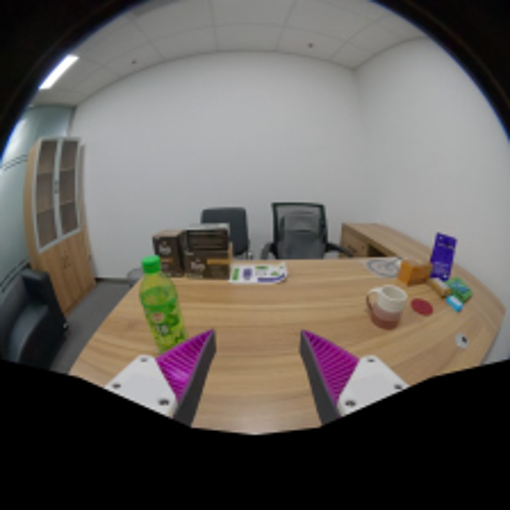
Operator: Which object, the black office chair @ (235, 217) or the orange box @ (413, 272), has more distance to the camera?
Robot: the black office chair
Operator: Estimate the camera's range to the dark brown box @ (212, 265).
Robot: 0.614 meters
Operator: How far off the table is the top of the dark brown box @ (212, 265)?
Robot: 0.081 meters
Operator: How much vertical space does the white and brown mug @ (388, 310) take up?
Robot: 0.082 meters
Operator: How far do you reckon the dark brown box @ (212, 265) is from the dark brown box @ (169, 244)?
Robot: 0.159 meters
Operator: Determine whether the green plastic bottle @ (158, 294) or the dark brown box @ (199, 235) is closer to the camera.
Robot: the green plastic bottle
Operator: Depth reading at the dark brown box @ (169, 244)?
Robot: 0.602 meters
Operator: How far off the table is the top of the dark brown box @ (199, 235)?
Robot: 0.167 meters
